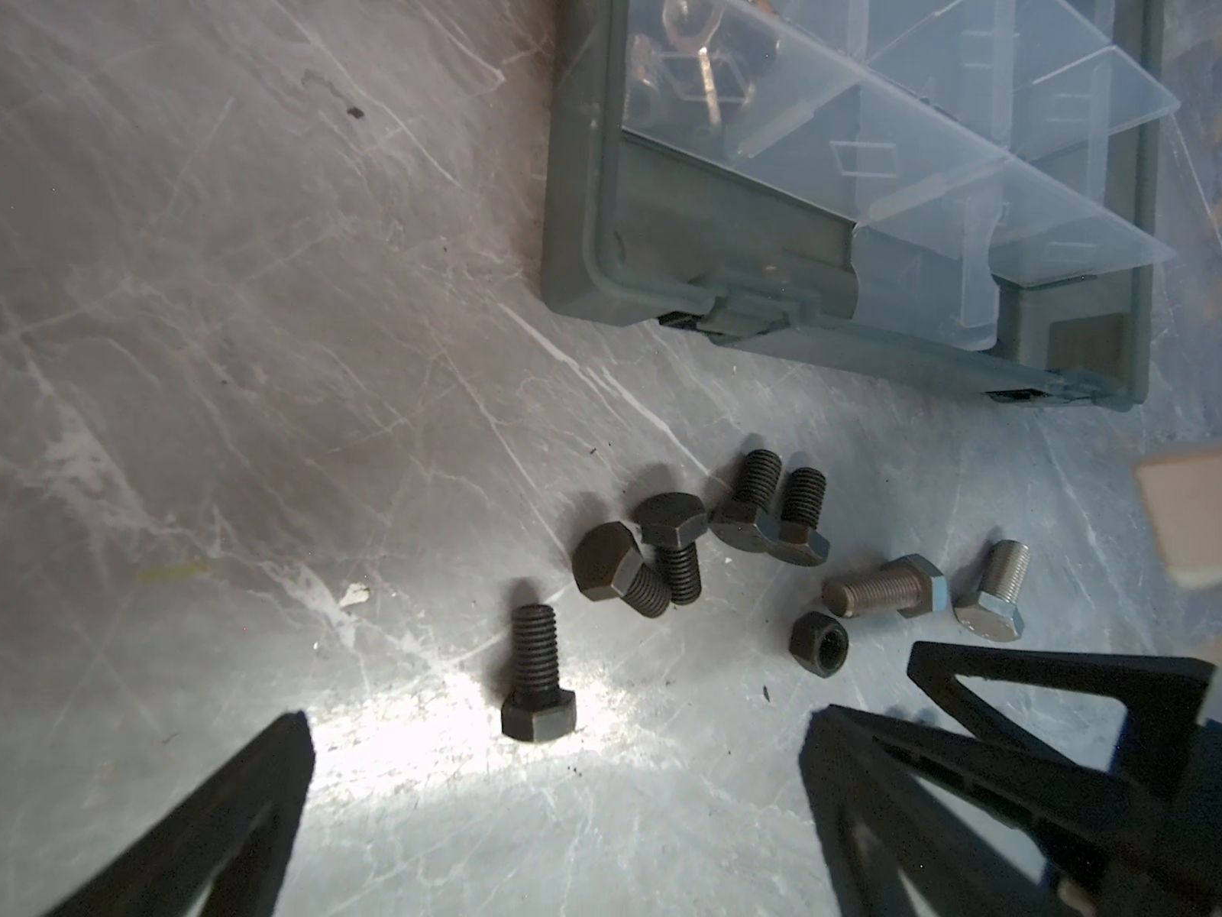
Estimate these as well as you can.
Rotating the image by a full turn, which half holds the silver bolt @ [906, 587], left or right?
Right
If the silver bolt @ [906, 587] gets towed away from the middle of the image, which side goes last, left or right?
Left
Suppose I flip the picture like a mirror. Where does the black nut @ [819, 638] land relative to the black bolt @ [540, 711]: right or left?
Left
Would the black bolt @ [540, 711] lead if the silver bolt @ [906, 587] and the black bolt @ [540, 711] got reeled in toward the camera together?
Yes
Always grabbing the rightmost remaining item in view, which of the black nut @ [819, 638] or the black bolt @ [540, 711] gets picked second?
The black bolt
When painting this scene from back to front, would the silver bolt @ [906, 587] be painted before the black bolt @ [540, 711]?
Yes
